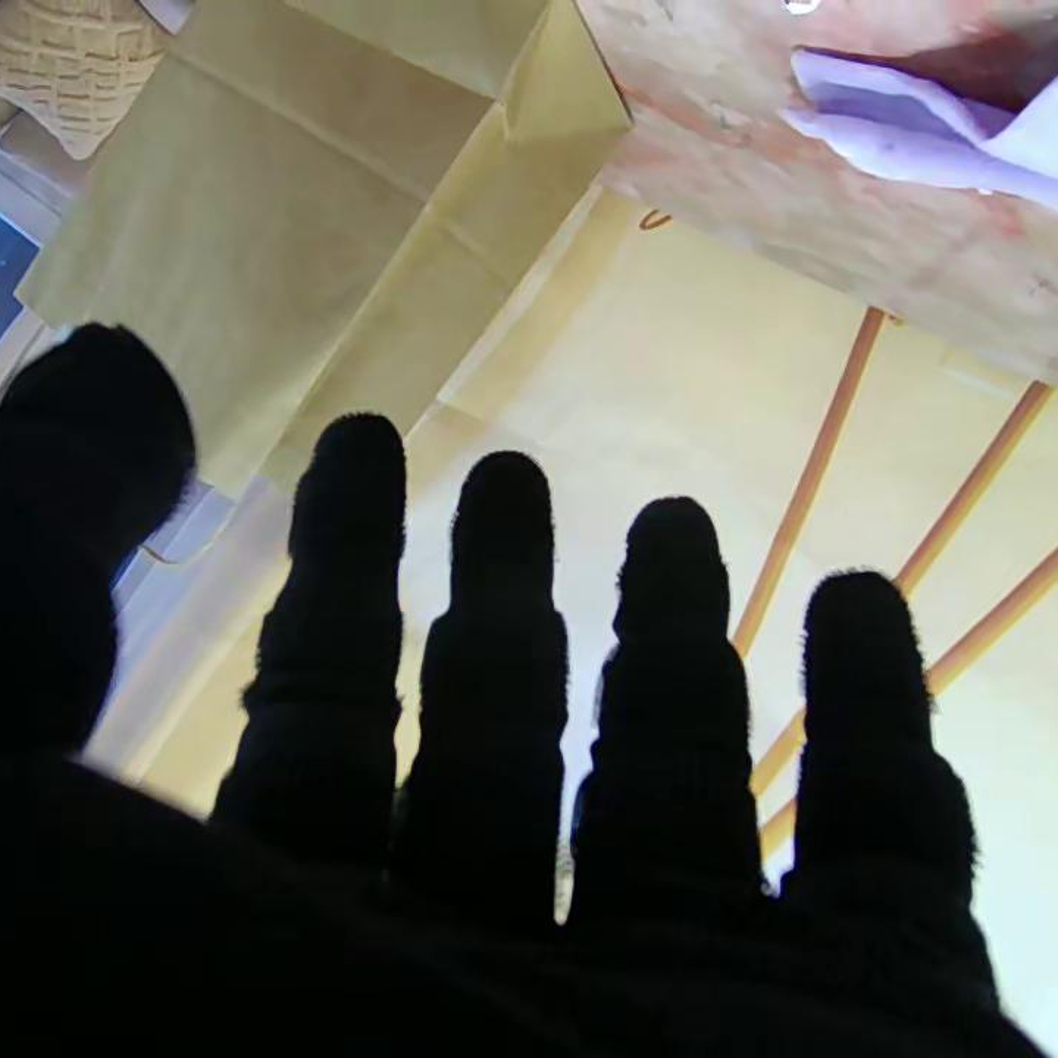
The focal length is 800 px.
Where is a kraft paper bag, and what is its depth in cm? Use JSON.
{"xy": [350, 159], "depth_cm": 36.9}
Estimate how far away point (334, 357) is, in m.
0.37
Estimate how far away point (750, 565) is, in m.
0.50
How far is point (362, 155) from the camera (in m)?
0.37
